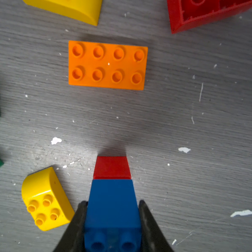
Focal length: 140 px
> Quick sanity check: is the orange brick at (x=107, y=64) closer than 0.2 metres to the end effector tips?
yes
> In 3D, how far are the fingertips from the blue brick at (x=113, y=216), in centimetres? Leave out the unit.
1.4
